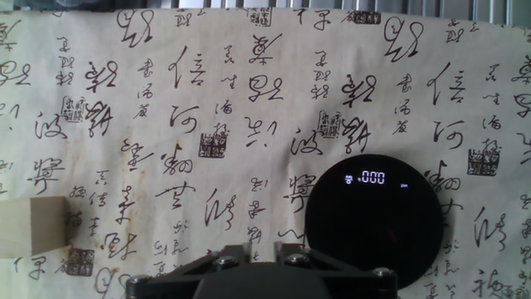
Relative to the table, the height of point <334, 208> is 1.9 cm.
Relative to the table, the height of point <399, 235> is 1.7 cm.
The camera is 43.0 cm above the table.
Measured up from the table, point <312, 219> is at 1.9 cm.
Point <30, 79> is 0.0 cm above the table.
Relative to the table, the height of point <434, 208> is 1.7 cm.
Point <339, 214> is 1.8 cm above the table.
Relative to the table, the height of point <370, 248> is 1.7 cm.
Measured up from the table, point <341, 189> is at 1.9 cm.
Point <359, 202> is 1.8 cm above the table.
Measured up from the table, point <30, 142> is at 0.0 cm.
